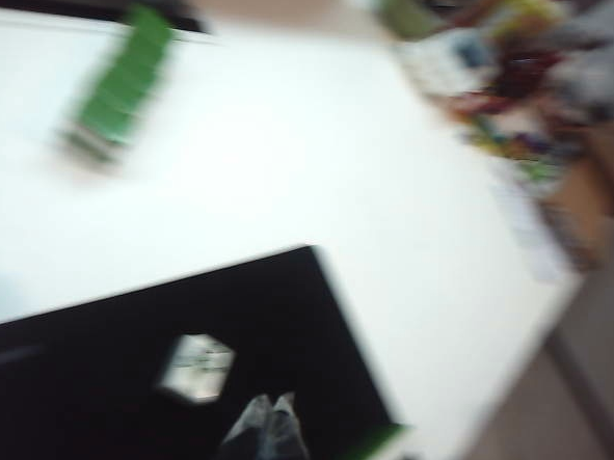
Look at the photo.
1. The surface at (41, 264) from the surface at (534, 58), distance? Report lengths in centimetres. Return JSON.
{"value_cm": 102.6}
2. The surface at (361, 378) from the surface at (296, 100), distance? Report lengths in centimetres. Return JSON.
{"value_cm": 37.3}
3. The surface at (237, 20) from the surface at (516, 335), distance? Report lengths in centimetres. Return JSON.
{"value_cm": 65.6}
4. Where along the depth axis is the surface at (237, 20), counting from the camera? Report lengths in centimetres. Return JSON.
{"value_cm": 63.0}
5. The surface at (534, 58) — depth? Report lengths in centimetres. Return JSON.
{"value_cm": 100.8}
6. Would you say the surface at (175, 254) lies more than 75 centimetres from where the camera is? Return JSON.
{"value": false}
